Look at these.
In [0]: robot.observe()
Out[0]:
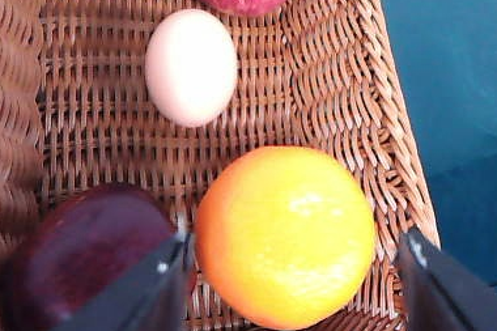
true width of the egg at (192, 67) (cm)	4
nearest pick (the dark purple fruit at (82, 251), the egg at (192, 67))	dark purple fruit
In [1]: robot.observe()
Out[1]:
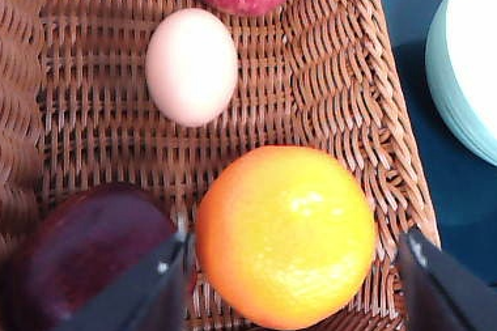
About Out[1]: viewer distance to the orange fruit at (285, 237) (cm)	23
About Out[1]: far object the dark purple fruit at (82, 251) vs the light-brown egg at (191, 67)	light-brown egg
